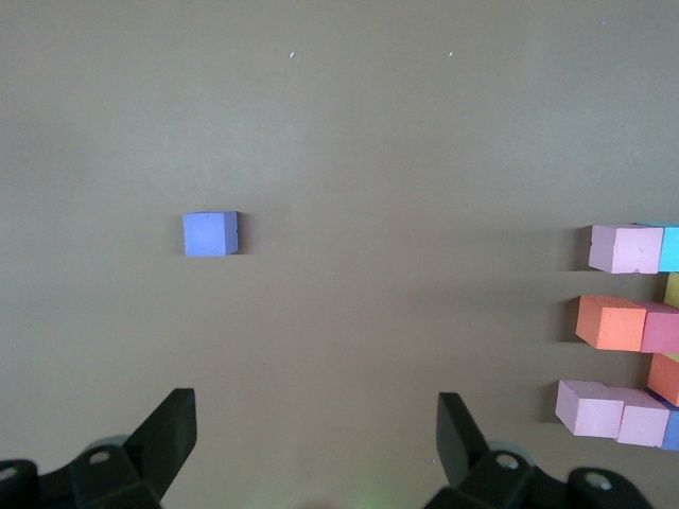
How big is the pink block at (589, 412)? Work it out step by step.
Actual size ≈ 7.8 cm
Edges: (587, 435), (592, 382)
Apparent size = √((592 - 587)² + (435 - 382)²) = 53 px
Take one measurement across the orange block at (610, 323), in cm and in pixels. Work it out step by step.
Actual size ≈ 7.7 cm
Edges: (608, 349), (614, 297)
Apparent size = √((614 - 608)² + (349 - 297)²) = 52 px
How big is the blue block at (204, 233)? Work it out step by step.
Actual size ≈ 7.2 cm
Edges: (185, 233), (237, 233)
Apparent size = 237 - 185 = 52 px
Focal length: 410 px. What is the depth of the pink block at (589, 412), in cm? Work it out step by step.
Depth = focal length × actual size / apparent size = 410 × 7.8 / 53 = 60.3 cm
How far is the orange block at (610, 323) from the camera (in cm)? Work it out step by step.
Depth = focal length × actual size / apparent size = 410 × 7.7 / 52 = 60.7 cm
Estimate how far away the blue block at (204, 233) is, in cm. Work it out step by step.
Depth = focal length × actual size / apparent size = 410 × 7.2 / 52 = 56.8 cm
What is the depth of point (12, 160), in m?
0.62
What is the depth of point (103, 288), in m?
0.65
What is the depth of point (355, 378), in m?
0.66
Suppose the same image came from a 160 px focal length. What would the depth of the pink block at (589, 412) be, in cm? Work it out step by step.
Depth = focal length × actual size / apparent size = 160 × 7.8 / 53 = 23.5 cm
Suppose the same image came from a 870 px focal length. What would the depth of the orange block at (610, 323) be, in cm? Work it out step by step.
Depth = focal length × actual size / apparent size = 870 × 7.7 / 52 = 128.8 cm
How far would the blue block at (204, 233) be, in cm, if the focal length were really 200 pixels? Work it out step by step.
Depth = focal length × actual size / apparent size = 200 × 7.2 / 52 = 27.7 cm
